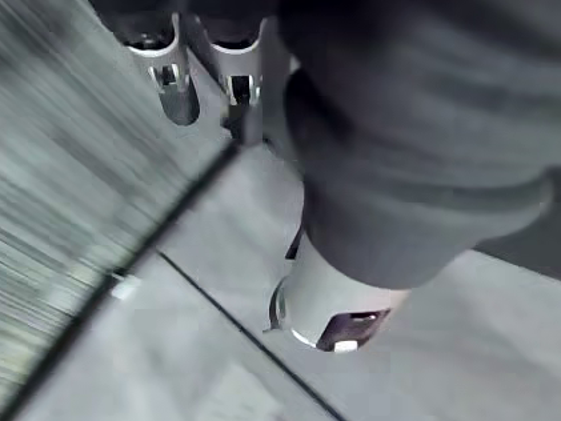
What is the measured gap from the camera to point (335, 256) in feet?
0.28

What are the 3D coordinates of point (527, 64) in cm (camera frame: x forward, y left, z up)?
(4.9, -3.1, 1.8)

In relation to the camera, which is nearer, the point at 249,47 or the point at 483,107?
the point at 483,107

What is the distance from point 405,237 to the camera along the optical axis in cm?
7.3

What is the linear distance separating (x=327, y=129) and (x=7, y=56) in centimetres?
61.7

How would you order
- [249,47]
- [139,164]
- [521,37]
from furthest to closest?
[139,164] → [249,47] → [521,37]

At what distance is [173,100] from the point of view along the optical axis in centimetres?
16.1

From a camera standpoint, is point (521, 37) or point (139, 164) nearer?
point (521, 37)

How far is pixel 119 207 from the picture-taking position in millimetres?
709

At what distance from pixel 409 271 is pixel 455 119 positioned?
0.04 m

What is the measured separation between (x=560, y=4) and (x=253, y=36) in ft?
0.34

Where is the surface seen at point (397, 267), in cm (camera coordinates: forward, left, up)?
(8.2, -2.4, -1.2)

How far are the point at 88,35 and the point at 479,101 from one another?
2.145 feet

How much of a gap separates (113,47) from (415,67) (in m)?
0.66

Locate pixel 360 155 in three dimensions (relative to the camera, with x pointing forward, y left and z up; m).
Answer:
(0.065, -0.013, 0.009)

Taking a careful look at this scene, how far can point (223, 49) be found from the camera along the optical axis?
0.14 m

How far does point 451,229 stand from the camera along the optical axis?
6.8 centimetres

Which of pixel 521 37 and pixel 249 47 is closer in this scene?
pixel 521 37

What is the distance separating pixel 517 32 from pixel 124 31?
0.303ft

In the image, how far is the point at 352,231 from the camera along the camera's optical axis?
3.04 inches

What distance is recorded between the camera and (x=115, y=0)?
82 millimetres

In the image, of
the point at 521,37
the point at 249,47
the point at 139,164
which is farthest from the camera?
the point at 139,164

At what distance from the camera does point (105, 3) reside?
83mm
